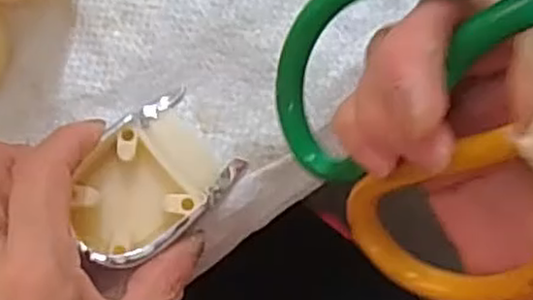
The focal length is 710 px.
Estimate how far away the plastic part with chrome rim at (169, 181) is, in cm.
26.9
